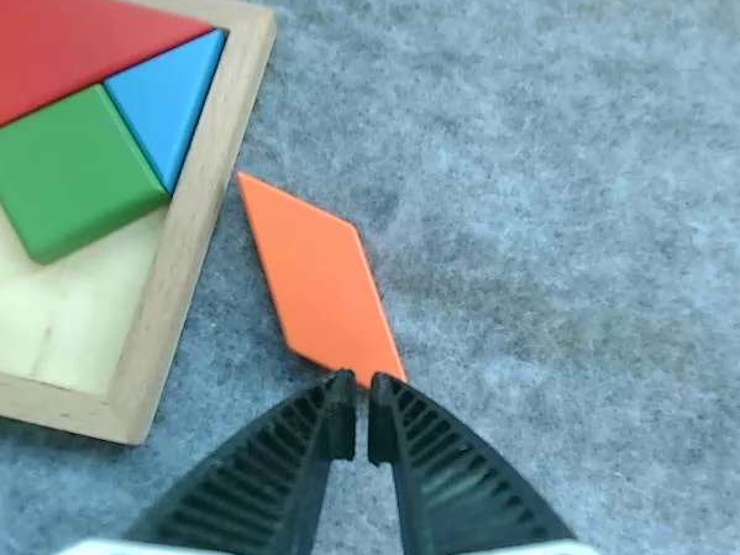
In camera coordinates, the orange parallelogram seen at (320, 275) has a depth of 0.139 m.
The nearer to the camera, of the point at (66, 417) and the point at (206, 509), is the point at (206, 509).
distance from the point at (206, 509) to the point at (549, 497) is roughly 0.092 m
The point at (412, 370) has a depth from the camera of 0.145 m.
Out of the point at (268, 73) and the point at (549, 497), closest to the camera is the point at (549, 497).
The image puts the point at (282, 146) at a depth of 0.157 m.
